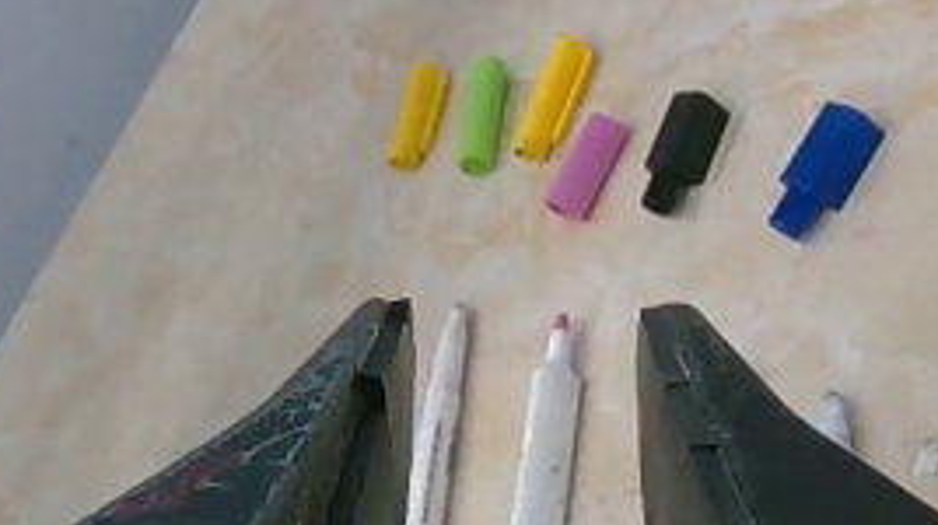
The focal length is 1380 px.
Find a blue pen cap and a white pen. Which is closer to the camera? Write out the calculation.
Blue pen cap: pixel (838, 148), depth ~ 32.3 cm
White pen: pixel (442, 397), depth ~ 38.1 cm
Comparison: 32.3 < 38.1
Closer to the camera: blue pen cap
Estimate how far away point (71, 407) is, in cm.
55.9
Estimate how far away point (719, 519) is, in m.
0.091
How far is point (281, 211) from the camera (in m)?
0.520
